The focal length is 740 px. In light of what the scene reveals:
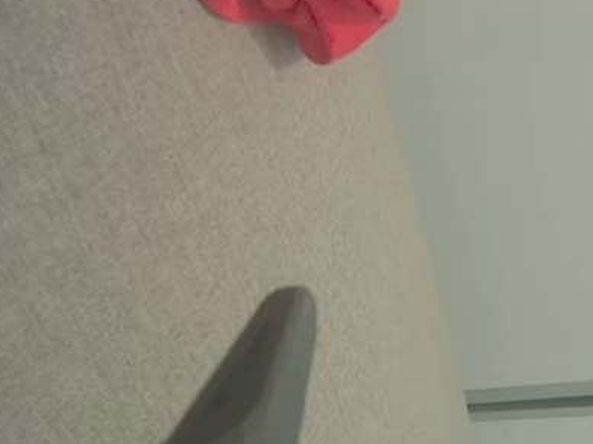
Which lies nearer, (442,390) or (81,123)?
(81,123)

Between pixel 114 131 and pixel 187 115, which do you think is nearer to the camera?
pixel 114 131

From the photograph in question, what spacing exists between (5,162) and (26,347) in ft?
0.129

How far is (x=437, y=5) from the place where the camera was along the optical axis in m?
0.745

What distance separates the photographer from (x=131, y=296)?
202 mm

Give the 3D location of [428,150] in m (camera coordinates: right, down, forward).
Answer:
(0.144, -0.080, 0.825)

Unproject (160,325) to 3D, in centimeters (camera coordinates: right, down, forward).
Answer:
(-3.5, 2.7, 21.1)

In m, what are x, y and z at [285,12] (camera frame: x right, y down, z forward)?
(-0.003, -0.072, 0.266)

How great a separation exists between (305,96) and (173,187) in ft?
0.348

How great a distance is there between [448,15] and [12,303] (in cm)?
65.0

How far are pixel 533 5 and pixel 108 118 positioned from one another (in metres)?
0.612

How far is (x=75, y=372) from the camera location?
18.5 centimetres

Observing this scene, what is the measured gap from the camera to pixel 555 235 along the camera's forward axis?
2.717 feet

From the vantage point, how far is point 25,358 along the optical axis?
174 mm

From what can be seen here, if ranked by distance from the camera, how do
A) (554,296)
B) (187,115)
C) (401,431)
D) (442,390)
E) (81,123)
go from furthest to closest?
(554,296) > (442,390) > (401,431) > (187,115) > (81,123)

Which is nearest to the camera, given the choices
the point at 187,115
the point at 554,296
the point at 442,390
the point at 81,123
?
the point at 81,123

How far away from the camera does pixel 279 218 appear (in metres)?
0.276

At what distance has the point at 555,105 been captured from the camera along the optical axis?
75.6cm

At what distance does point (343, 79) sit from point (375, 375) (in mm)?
141

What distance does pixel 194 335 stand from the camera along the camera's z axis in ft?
0.731

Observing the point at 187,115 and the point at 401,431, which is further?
the point at 401,431

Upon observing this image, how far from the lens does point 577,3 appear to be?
2.298ft

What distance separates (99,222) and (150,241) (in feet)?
0.060
